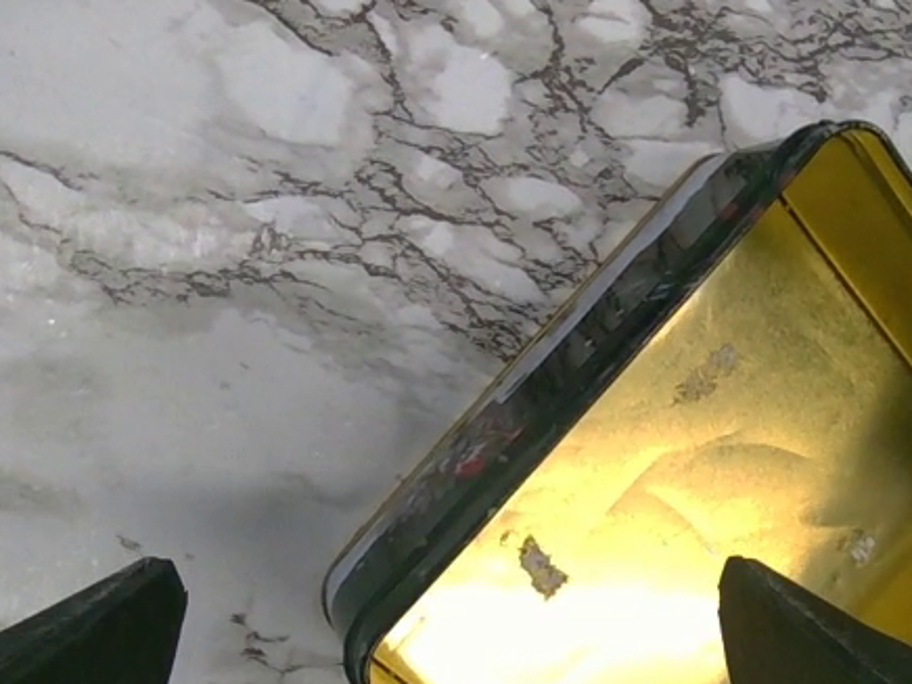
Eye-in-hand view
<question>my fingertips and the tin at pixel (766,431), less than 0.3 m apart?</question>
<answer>Yes</answer>
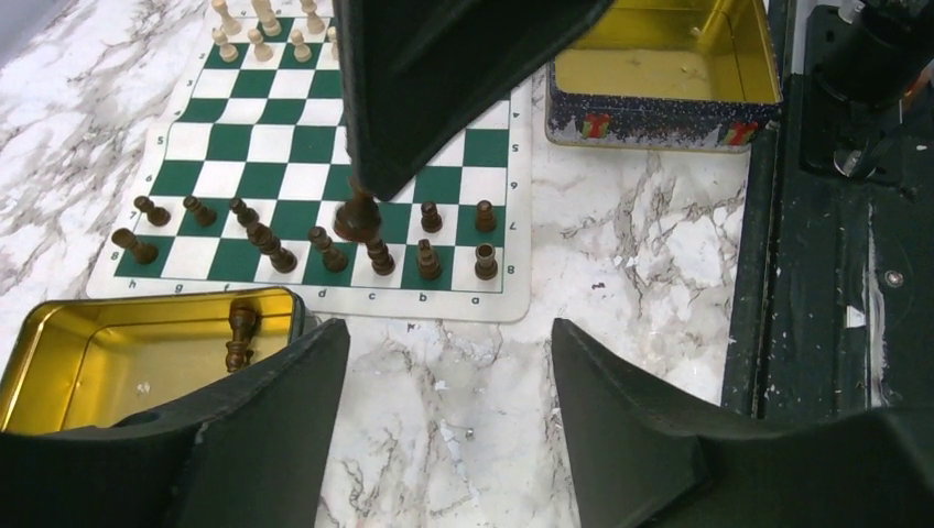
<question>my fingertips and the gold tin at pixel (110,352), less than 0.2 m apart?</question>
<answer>No</answer>
